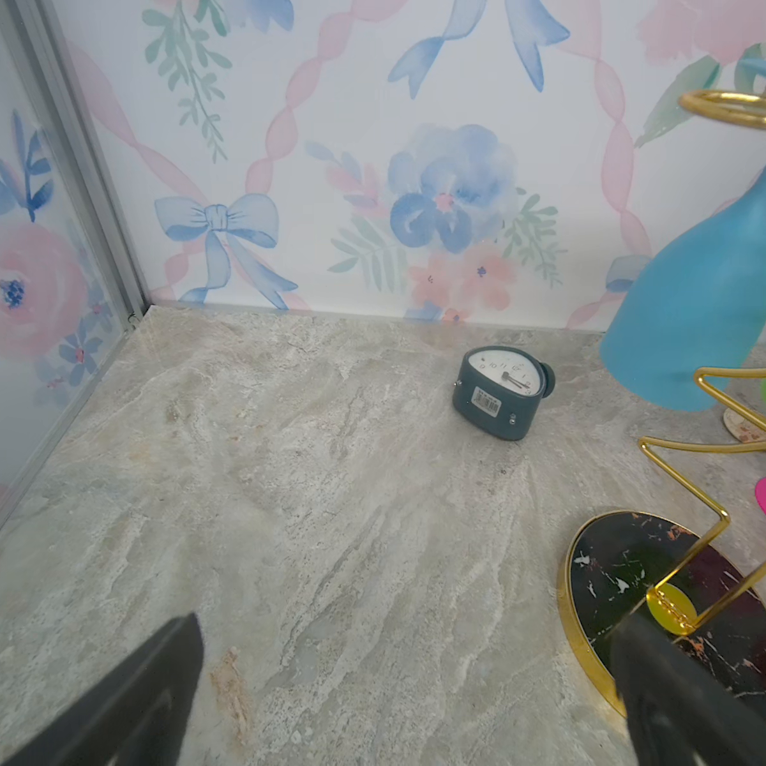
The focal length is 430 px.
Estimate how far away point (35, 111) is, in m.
0.411
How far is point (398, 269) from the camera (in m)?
0.560
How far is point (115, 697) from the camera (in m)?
0.069
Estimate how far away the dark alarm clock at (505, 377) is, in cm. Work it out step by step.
Real size ≈ 8.9 cm
Edge pixels: (477, 425), (521, 351)
Apparent size = √((521 − 477)² + (425 − 351)²) = 86 px
Distance = focal length × real size / apparent size = 430 × 8.9 / 86 = 44.5 cm
